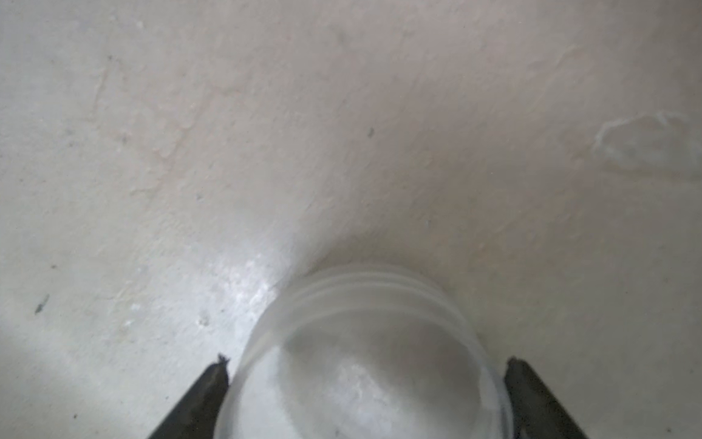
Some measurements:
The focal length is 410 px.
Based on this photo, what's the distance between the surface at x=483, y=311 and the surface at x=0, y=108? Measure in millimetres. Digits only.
146

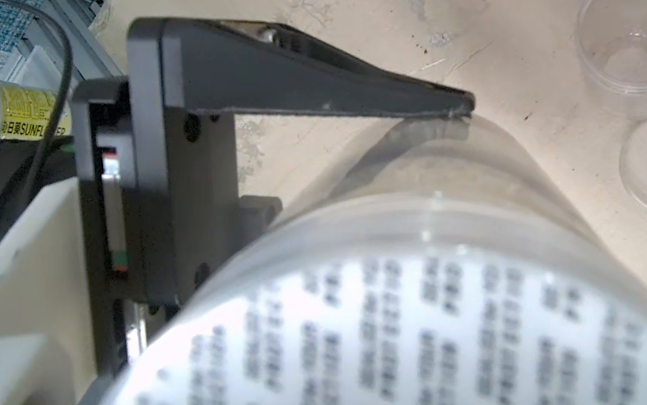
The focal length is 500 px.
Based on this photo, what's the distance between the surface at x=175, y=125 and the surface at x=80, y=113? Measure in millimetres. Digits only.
23

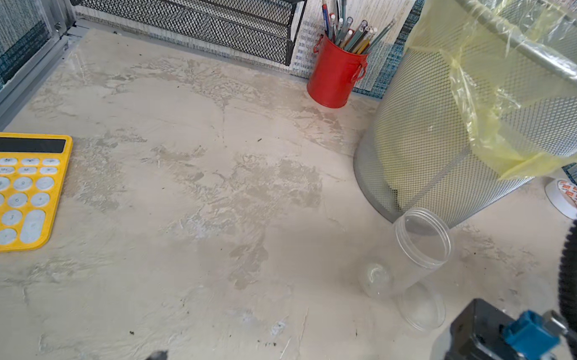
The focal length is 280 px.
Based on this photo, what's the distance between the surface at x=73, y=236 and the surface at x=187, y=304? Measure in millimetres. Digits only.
139

